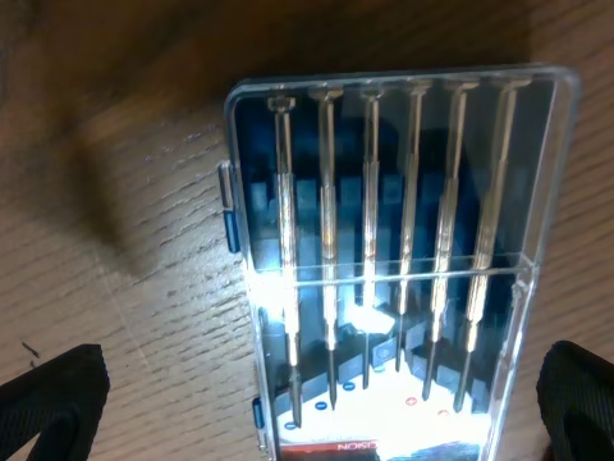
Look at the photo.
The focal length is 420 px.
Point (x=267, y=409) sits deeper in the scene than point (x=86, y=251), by 2.4 centimeters.
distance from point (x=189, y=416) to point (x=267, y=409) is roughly 2.8 centimeters
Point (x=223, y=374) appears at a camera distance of 13.2 centimeters.
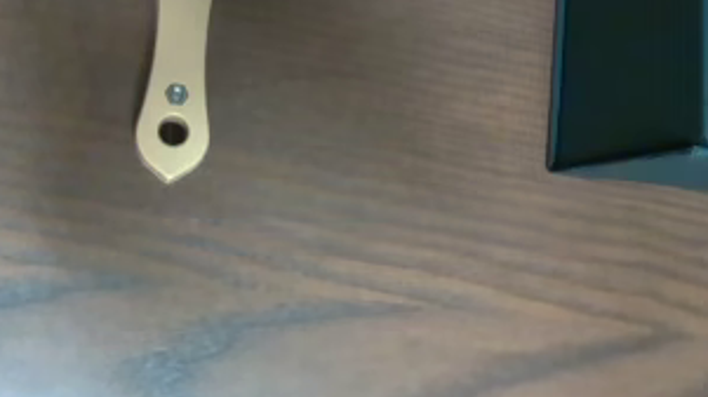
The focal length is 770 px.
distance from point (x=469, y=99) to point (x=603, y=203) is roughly 6.9 centimeters
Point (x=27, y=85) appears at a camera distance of 25.5 centimeters.
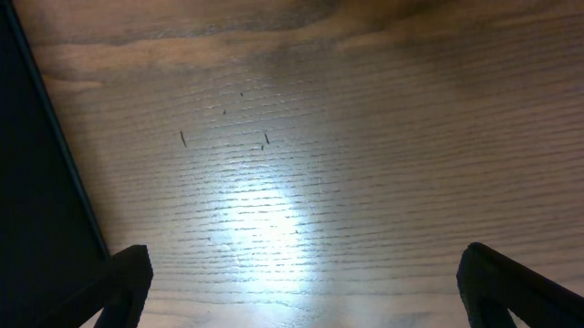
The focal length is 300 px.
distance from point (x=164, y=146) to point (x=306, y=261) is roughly 11.9 centimeters
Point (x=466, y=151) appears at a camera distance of 16.6 centimeters.
